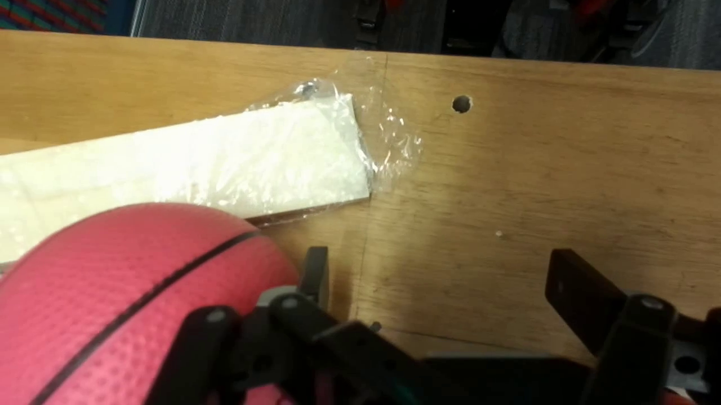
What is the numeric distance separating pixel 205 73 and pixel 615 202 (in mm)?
221

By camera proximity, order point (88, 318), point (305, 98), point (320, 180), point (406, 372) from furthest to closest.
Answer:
point (305, 98), point (320, 180), point (88, 318), point (406, 372)

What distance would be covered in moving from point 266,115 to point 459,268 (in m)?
0.120

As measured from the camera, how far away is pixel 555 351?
19.4 cm

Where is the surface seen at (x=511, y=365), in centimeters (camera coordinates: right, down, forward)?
(3.4, 3.6, 9.3)

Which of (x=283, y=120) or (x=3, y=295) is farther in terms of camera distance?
(x=283, y=120)

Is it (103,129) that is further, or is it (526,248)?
(103,129)

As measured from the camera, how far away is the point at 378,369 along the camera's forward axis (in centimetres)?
8.3

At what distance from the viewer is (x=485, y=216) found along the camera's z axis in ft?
0.665

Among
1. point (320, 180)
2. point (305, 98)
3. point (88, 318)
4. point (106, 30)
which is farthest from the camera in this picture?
point (106, 30)

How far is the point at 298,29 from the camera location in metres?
1.172

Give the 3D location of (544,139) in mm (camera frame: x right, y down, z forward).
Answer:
(89, -32, 201)

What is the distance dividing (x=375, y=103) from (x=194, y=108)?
0.101m

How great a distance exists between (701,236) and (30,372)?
0.837 ft

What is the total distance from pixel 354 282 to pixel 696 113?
0.180 meters

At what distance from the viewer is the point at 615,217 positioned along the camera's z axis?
0.194 meters

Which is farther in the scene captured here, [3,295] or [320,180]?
[320,180]

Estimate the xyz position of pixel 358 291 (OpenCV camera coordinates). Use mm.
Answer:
(-2, 44, 209)

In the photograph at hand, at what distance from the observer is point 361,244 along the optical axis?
0.210m

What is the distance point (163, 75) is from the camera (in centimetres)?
23.3

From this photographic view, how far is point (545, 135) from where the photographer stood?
202mm

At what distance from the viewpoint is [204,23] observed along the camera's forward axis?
121.5cm

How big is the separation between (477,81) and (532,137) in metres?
0.039
